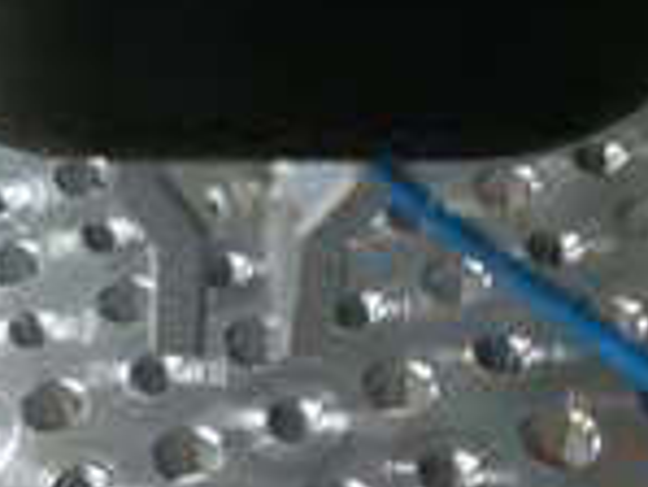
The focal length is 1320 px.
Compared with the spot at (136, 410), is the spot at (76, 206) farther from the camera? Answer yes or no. yes
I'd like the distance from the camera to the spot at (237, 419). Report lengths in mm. 169
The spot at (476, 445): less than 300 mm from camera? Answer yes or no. yes
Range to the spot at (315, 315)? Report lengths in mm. 179
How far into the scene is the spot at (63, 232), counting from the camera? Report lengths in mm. 193
